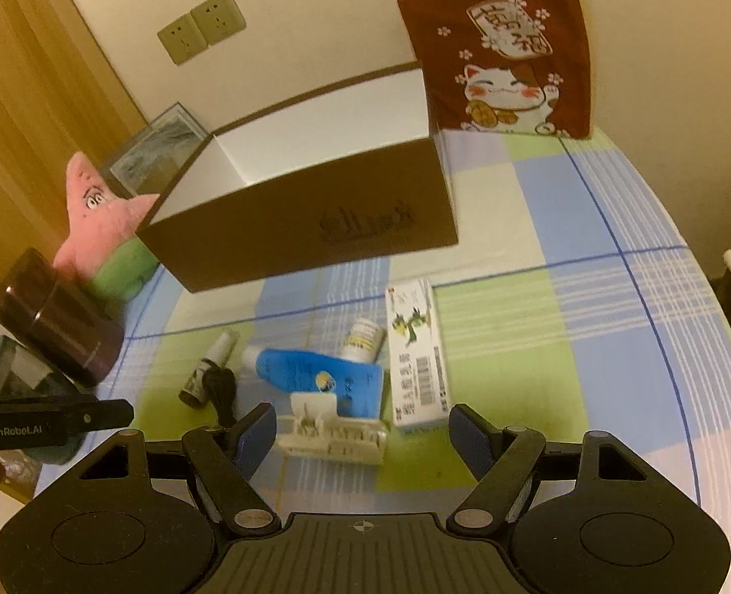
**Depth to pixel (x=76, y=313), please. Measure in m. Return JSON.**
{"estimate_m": 0.381}

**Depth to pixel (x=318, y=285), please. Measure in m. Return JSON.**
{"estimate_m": 0.383}

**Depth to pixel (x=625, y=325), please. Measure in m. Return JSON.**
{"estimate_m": 0.241}

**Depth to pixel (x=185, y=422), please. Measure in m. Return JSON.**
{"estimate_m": 0.326}

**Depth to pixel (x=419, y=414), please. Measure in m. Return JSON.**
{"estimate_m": 0.232}

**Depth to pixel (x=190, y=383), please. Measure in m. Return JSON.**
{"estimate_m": 0.324}

